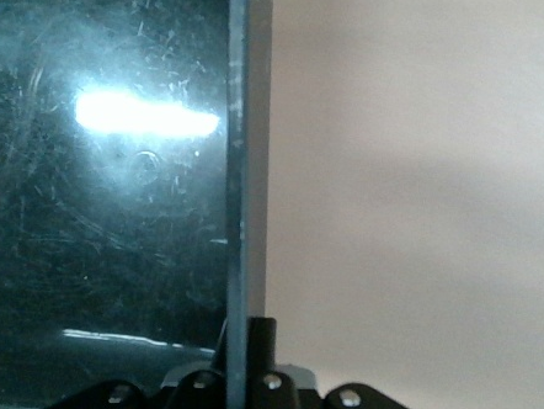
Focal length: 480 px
How far away does the spot at pixel (113, 143) sit from the point where this was shot (m)? Round it.
Answer: About 0.20 meters.
From where the camera is, is the spot at pixel (523, 344) the more distant one compared to the spot at pixel (80, 202)?
Answer: yep
How far away from the viewer does the spot at pixel (218, 292) sit (m)? Round it.
Answer: 0.21 meters from the camera.
